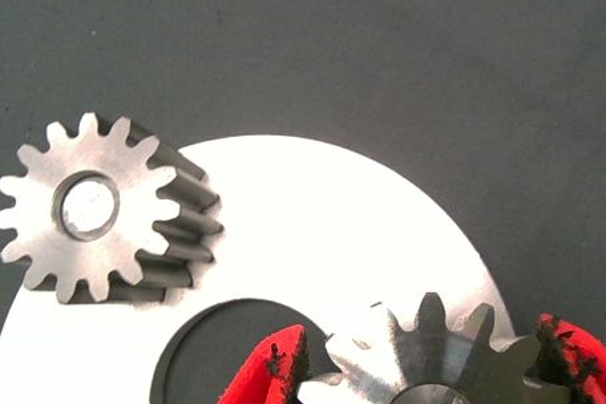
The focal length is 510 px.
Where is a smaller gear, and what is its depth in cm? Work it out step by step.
Location: (108, 215)
Opposite edges: (101, 118), (110, 298)
Span in the image = sqrt((110 - 101)**2 + (298 - 118)**2) = 180 px
Actual span ~ 4.2 cm
Depth = focal length * actual span / span in the image = 510 * 4.2 / 180 = 11.9 cm
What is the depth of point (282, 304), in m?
0.138
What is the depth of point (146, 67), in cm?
15.4
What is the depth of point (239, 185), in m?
0.140
